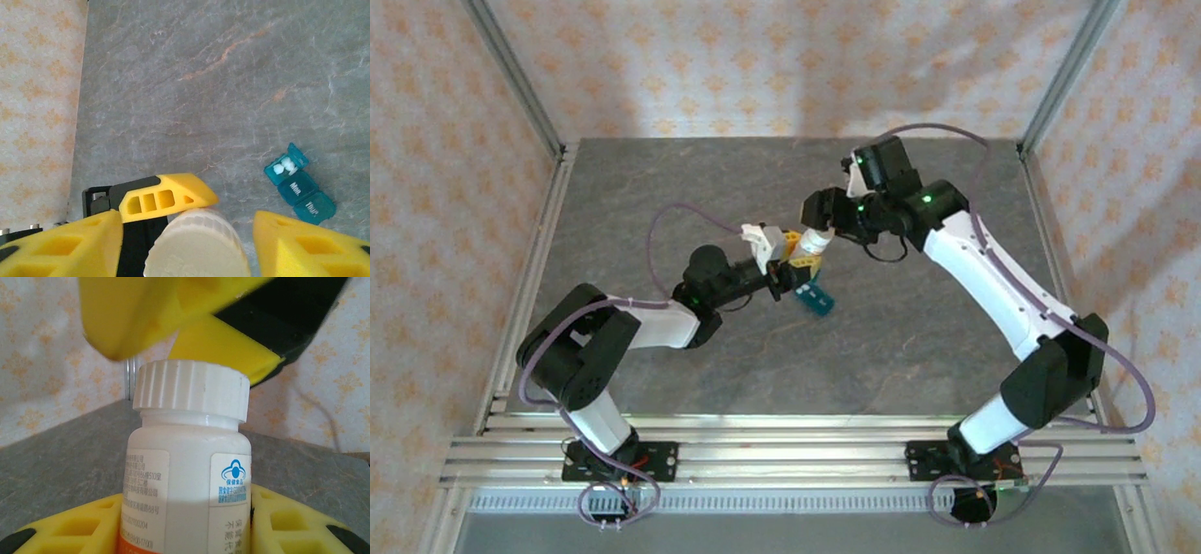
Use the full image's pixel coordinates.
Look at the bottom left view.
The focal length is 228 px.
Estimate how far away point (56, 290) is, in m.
0.506
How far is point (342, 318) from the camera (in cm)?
50.8
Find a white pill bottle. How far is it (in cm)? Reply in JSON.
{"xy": [188, 468], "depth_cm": 6.5}
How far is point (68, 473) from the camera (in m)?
0.407
